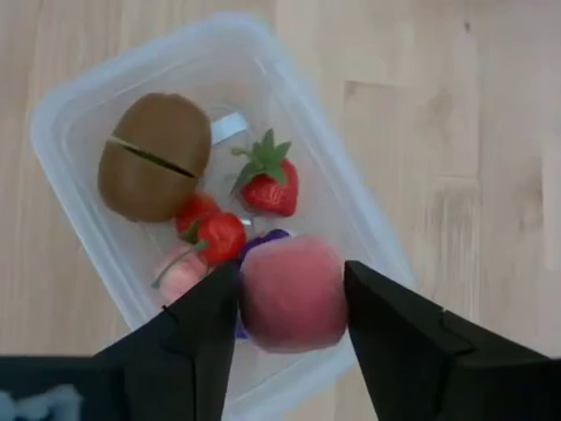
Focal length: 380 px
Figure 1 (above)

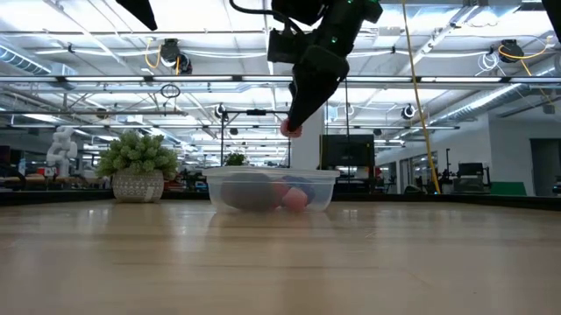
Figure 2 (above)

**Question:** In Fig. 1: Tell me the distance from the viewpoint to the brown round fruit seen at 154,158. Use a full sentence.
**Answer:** The camera sees the brown round fruit seen at 154,158 at a depth of 0.168m.

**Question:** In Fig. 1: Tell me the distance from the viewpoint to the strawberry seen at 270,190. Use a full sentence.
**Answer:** In camera coordinates, the strawberry seen at 270,190 has a depth of 0.197m.

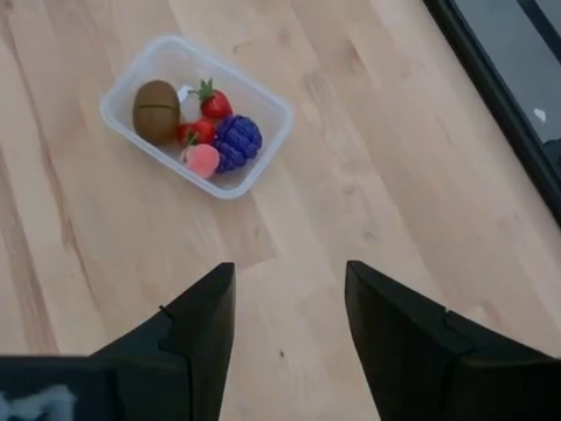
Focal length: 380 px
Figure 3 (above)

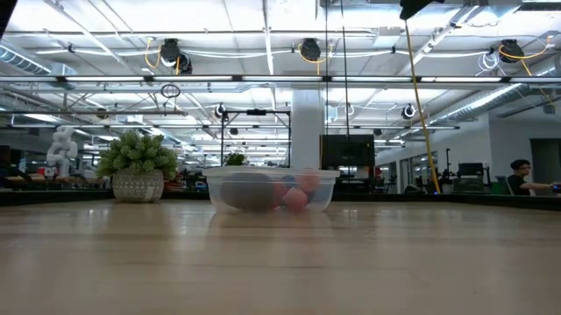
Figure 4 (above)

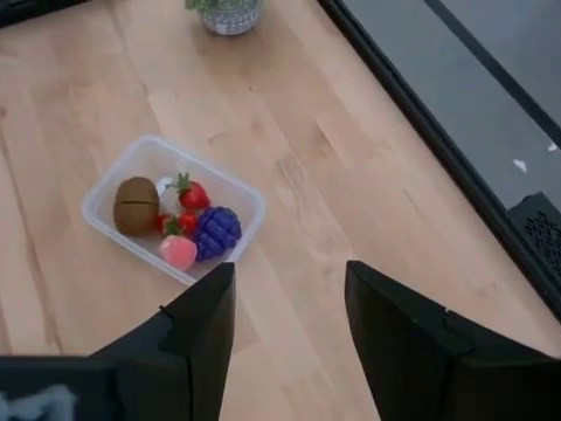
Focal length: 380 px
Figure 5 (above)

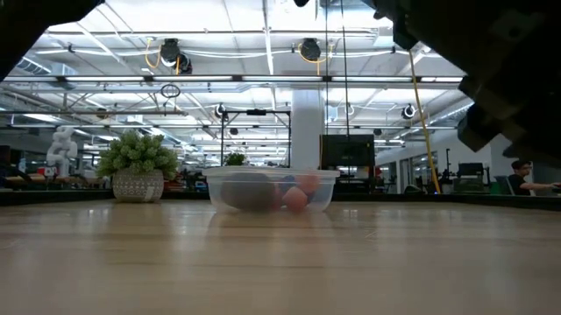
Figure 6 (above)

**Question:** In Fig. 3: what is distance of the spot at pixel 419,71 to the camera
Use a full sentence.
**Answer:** Measured from the camera, the spot at pixel 419,71 is 0.468m away.

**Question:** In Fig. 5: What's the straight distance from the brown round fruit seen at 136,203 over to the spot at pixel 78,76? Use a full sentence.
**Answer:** The actual distance between the brown round fruit seen at 136,203 and the spot at pixel 78,76 is close to 0.250m.

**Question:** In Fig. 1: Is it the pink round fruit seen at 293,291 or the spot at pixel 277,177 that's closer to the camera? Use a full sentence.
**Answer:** Of the pink round fruit seen at 293,291 and the spot at pixel 277,177, nearest the camera position is the pink round fruit seen at 293,291.

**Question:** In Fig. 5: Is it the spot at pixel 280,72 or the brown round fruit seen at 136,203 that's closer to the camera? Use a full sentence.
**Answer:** Looking at the spot at pixel 280,72 and the brown round fruit seen at 136,203, the camera sits closer to the brown round fruit seen at 136,203.

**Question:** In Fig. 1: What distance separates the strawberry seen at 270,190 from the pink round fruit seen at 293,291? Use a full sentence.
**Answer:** distance from the strawberry seen at 270,190 to the pink round fruit seen at 293,291 is roughly 0.110m

